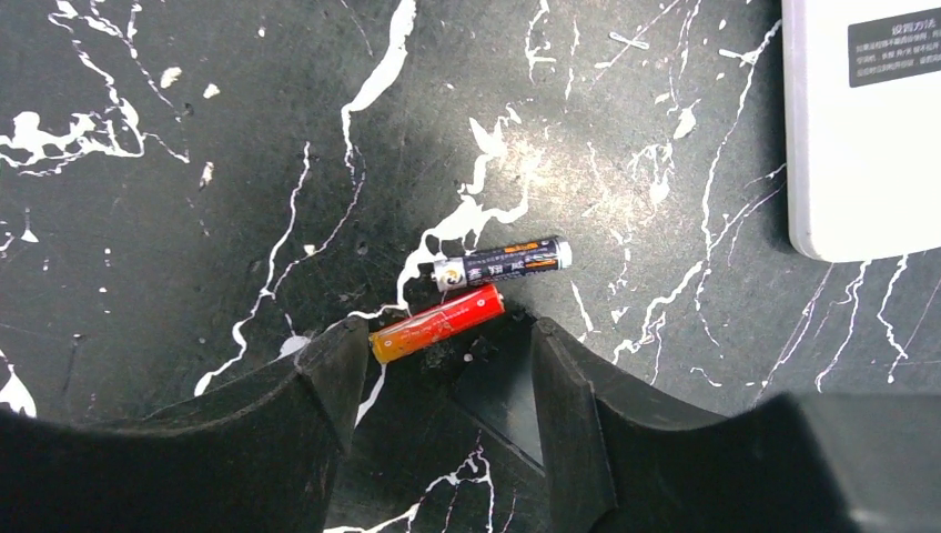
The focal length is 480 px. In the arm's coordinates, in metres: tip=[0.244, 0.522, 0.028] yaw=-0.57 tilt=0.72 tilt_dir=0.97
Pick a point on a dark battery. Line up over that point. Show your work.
Dark battery: at (502, 264)
Going straight down, the gripper lands at: (446, 328)
Offset right in the picture ≈ 0.017 m
Offset up in the picture ≈ 0.019 m
Picture right, in the arm's axes = (cos(yaw), sin(yaw)) = (cos(-0.57), sin(-0.57)) = (0.842, -0.540)
Picture up, in the arm's axes = (-sin(yaw), cos(yaw)) = (0.540, 0.842)
Move = offset right × picture right + offset up × picture up = 0.017 × (0.842, -0.540) + 0.019 × (0.540, 0.842) = (0.025, 0.007) m
New position = tip + move = (0.244, 0.522) + (0.025, 0.007) = (0.269, 0.529) m
Distance to move = √(0.025² + 0.007²) = 0.026 m
Lined up before moving (within 0.02 m)? 0.026 ≥ 0.02, so no
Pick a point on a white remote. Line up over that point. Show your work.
White remote: at (866, 122)
Going straight down, the gripper lands at: (446, 328)
Offset right in the picture ≈ 0.121 m
Offset up in the picture ≈ 0.061 m
Picture right, in the arm's axes = (cos(yaw), sin(yaw)) = (cos(-0.57), sin(-0.57)) = (0.842, -0.540)
Picture up, in the arm's axes = (-sin(yaw), cos(yaw)) = (0.540, 0.842)
Move = offset right × picture right + offset up × picture up = 0.121 × (0.842, -0.540) + 0.061 × (0.540, 0.842) = (0.135, -0.014) m
New position = tip + move = (0.244, 0.522) + (0.135, -0.014) = (0.379, 0.508) m
Distance to move = √(0.135² + (-0.014)²) = 0.136 m
Lined up before moving (within 0.02 m)? 0.136 ≥ 0.02, so no
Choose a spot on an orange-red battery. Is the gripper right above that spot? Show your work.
Orange-red battery: at (436, 322)
Going straight down, the gripper lands at: (446, 328)
Offset right in the picture ≈ -0.002 m
Offset up in the picture ≈ 0.002 m
Picture right, in the arm's axes = (cos(yaw), sin(yaw)) = (cos(-0.57), sin(-0.57)) = (0.842, -0.540)
Picture up, in the arm's axes = (-sin(yaw), cos(yaw)) = (0.540, 0.842)
Move = offset right × picture right + offset up × picture up = -0.002 × (0.842, -0.540) + 0.002 × (0.540, 0.842) = (-0.001, 0.003) m
New position = tip + move = (0.244, 0.522) + (-0.001, 0.003) = (0.243, 0.525) m
Distance to move = √((-0.001)² + 0.003²) = 0.003 m
Lined up (within 0.02 m)? 0.003 < 0.02, so yes
